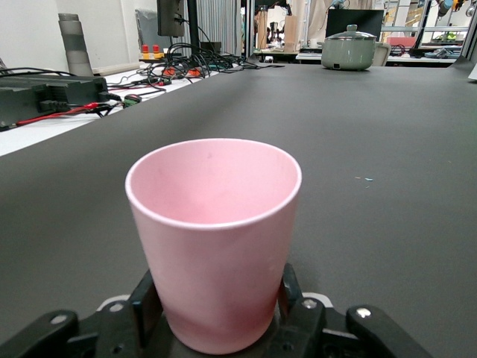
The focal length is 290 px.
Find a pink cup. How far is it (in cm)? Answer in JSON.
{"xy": [212, 201], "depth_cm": 15.0}
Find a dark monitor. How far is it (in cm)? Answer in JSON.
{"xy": [174, 14], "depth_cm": 123.8}
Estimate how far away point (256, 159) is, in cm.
13.8
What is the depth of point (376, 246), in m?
0.20
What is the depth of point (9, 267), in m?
0.18
